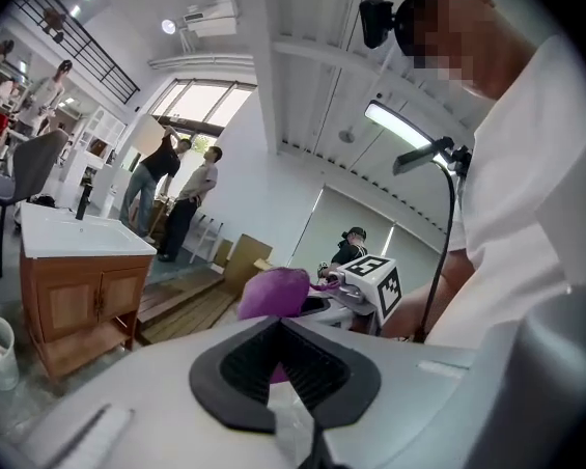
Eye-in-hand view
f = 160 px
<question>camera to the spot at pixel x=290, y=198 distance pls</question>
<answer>3.01 m</answer>
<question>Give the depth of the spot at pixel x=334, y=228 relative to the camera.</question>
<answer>3.11 m</answer>
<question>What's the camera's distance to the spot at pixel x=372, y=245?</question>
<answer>3.18 m</answer>
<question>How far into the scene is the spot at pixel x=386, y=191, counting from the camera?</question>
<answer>3.07 m</answer>
